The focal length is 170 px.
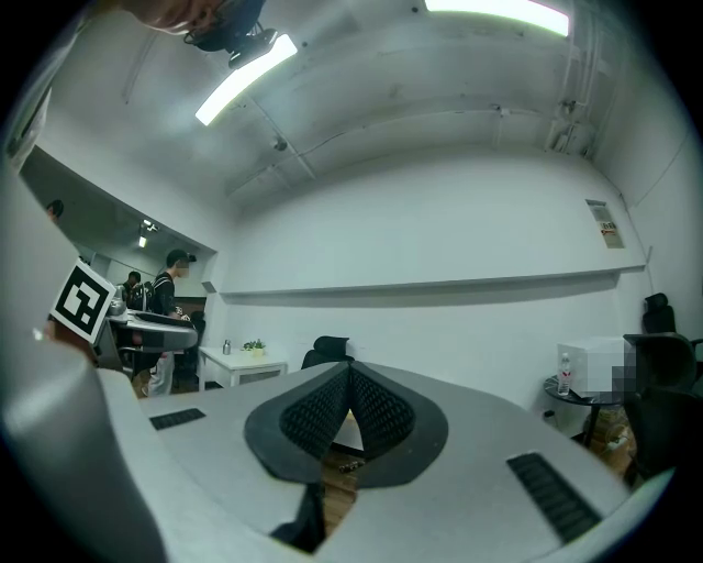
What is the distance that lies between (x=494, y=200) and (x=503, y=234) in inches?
14.47

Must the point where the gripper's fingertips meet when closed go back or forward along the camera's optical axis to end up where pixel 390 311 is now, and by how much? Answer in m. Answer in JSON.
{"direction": "forward", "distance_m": 1.240}

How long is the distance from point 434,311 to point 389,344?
44.3 centimetres

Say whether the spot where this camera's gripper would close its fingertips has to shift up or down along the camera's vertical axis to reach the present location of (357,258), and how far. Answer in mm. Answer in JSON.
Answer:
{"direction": "up", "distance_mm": 242}

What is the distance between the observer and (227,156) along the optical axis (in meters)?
1.911

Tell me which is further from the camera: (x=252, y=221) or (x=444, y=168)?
(x=252, y=221)

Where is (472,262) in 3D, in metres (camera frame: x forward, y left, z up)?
(1.064, -0.893, 0.134)

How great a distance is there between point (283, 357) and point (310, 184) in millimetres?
2295

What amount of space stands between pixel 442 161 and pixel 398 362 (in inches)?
81.66

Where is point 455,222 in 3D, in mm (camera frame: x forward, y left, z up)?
(1208, -859, 480)

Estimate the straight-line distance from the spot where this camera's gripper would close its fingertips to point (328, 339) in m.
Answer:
1.360

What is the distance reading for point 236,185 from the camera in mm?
2391

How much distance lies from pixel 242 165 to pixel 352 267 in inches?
102.83

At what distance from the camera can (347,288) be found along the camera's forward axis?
145.4 centimetres

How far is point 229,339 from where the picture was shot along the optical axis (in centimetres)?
206.3

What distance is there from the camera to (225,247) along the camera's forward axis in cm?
249.4

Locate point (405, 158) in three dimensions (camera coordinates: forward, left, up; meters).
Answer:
(1.663, -0.641, 1.443)

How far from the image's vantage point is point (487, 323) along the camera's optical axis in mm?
1026

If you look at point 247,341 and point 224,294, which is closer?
point 247,341

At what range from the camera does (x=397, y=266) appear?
1283mm

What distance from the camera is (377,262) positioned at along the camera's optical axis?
1.361m

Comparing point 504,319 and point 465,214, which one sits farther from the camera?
point 465,214

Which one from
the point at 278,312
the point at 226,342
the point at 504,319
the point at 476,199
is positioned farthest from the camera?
the point at 278,312

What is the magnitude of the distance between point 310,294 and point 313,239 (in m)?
0.593

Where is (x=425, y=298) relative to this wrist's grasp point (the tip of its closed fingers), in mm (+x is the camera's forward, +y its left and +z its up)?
(1164, -603, -93)

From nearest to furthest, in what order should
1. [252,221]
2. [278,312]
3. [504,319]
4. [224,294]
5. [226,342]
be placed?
[504,319]
[226,342]
[278,312]
[224,294]
[252,221]

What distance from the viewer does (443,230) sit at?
123.1 centimetres
